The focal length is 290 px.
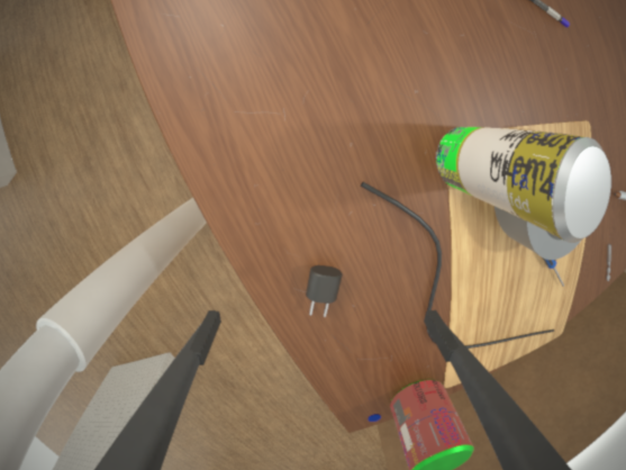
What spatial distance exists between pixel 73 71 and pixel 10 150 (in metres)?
0.536

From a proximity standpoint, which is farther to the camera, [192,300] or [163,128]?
[192,300]

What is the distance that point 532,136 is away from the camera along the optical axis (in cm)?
11.5

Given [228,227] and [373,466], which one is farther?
[373,466]

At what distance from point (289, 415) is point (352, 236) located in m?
1.412

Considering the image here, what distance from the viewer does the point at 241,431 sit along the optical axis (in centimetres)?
134.1

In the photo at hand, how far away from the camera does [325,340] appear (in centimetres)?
27.5

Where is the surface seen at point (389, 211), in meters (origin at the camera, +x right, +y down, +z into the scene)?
(0.063, -0.019, 0.232)

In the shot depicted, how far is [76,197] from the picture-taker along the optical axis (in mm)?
848

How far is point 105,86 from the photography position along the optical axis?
2.361 feet

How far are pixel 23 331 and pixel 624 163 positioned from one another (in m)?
2.542

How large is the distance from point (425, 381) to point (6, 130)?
171.2 cm

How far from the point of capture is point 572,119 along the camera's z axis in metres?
0.205

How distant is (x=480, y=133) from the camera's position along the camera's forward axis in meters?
0.162

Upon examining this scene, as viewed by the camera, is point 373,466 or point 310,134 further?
point 373,466

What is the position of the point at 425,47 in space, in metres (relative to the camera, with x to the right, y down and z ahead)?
(0.091, -0.149, 0.185)

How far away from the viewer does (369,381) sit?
30.3 cm

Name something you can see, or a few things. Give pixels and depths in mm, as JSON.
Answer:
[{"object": "coin", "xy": [374, 417], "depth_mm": 330}, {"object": "charger", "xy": [323, 286], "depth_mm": 229}, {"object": "can", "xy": [531, 175], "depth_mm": 109}]
